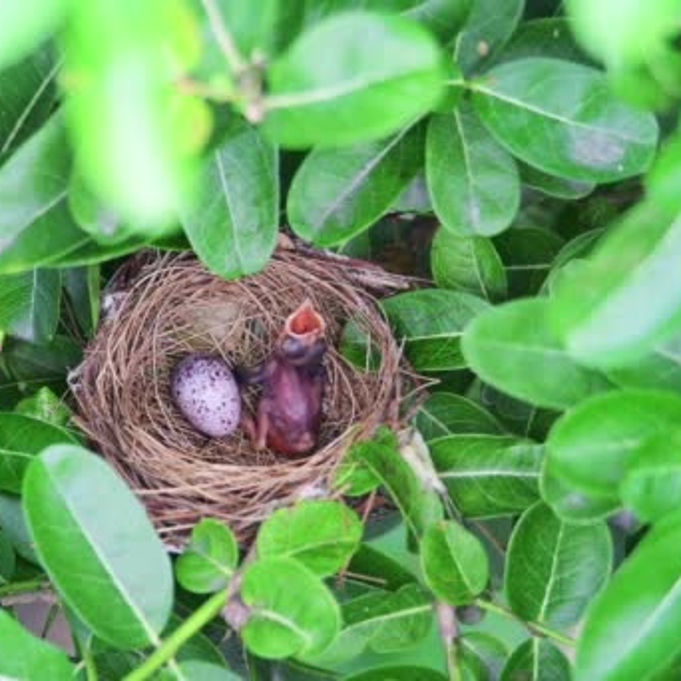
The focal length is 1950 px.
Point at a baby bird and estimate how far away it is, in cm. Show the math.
Pixel: (291, 387)
Endpoints: (279, 453), (309, 301)
Size in pixels = √((309 − 279)² + (453 − 301)²) = 155 px
True size ≈ 4.3 cm
Distance from the camera = focal length × true size ÷ size in pixels = 1950 × 4.3 ÷ 155 = 54.1 cm
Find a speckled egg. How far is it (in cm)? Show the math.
Pixel: (208, 395)
Endpoints: (188, 357), (227, 433)
Size in pixels = √((227 − 188)² + (433 − 357)²) = 85 px
True size ≈ 2.4 cm
Distance from the camera = focal length × true size ÷ size in pixels = 1950 × 2.4 ÷ 85 = 55.1 cm
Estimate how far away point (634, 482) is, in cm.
35.9
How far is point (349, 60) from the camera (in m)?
0.337
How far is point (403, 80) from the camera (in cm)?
34.0
